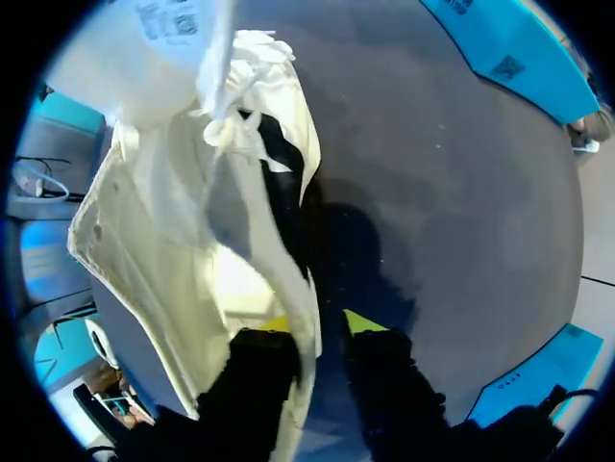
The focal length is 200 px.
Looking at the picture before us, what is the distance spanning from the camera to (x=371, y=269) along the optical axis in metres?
0.150

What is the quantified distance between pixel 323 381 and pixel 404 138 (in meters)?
0.229

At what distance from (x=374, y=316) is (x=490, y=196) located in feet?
0.512

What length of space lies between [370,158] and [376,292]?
10.4cm

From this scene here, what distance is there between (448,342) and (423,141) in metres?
0.186

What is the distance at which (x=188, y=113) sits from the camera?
0.130m

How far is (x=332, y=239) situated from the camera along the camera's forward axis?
15.0cm

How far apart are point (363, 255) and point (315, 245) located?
37 mm

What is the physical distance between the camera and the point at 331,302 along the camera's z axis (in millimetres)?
153

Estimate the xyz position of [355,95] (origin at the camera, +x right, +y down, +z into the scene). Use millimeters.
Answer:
(29, -122, 142)

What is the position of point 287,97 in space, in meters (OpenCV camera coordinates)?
(-0.026, -0.106, 0.127)

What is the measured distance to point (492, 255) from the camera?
142 millimetres

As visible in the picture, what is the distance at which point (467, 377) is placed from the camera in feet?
0.488

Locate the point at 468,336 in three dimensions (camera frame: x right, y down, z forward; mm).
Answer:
(150, 101, 147)

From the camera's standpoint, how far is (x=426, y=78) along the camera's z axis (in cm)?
13.6

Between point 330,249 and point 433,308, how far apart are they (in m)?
0.105

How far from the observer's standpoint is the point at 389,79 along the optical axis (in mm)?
139

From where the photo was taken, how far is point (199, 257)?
139 mm
